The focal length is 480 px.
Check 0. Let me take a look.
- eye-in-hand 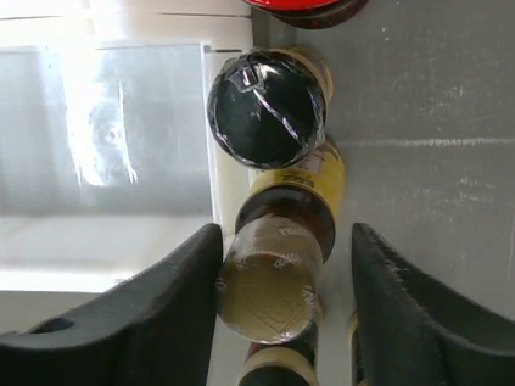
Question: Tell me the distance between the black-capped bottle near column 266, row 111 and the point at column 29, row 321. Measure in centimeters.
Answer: About 26.0cm

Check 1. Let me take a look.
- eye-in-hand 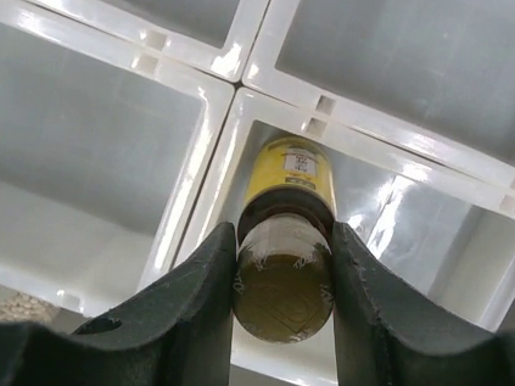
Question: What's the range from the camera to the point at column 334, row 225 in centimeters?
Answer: About 14.3cm

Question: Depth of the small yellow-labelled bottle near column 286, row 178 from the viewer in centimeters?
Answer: About 17.1cm

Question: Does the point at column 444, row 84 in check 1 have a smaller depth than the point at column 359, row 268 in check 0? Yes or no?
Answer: No

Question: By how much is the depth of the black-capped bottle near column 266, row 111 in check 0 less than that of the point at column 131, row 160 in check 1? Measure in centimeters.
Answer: 12.0cm

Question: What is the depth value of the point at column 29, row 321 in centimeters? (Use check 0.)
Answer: About 33.5cm

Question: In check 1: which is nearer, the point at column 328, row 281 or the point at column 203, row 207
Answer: The point at column 328, row 281

